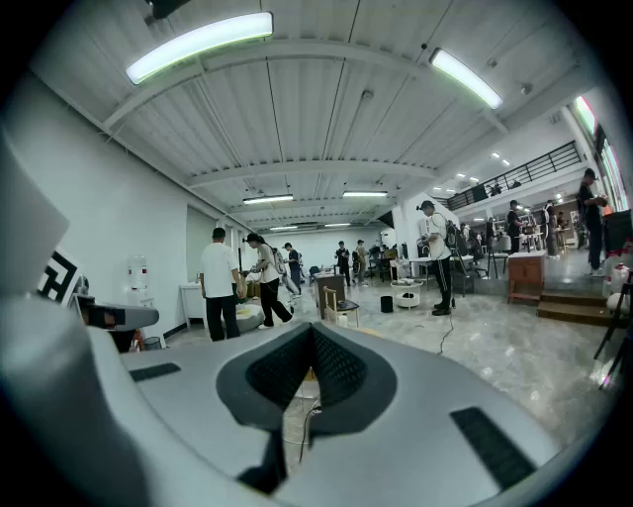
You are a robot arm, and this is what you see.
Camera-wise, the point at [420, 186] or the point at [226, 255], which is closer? The point at [226, 255].
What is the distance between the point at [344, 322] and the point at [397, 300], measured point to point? Approx. 207 cm.
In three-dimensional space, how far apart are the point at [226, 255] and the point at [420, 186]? Approx. 464 cm.
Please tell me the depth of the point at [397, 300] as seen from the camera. Approx. 259 cm.
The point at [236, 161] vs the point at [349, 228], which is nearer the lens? The point at [236, 161].
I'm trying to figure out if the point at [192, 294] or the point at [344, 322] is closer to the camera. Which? The point at [344, 322].
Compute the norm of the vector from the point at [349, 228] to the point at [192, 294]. Approx. 506 cm.
